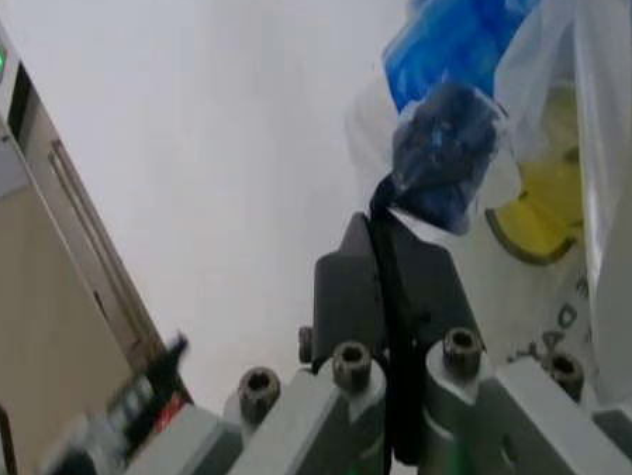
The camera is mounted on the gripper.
Which is at less depth: the point at (75, 109) or the point at (310, 110)?
[A] the point at (310, 110) [B] the point at (75, 109)
A
I'd like to know the distance between the point at (148, 262) and the point at (277, 243).
[A] 20.6 inches [B] 31.8 inches [C] 13.3 inches
C
Which one is deeper in the image, the point at (282, 251) or the point at (148, 262)?
[A] the point at (282, 251) [B] the point at (148, 262)
B
How far away from the viewer does the point at (368, 268) sit?
[A] 1.5 inches [B] 2.6 inches [C] 4.6 inches
C
What's the camera's distance to the point at (277, 243)?
[A] 55.1 inches [B] 25.9 inches [C] 117.5 inches
B
Please tell me the depth of the point at (196, 48) as seen from the camera.
[A] 13.1 inches [B] 25.0 inches
B
what's the real distance the point at (368, 268) to the point at (196, 48)
[A] 23.0 inches [B] 15.6 inches
A
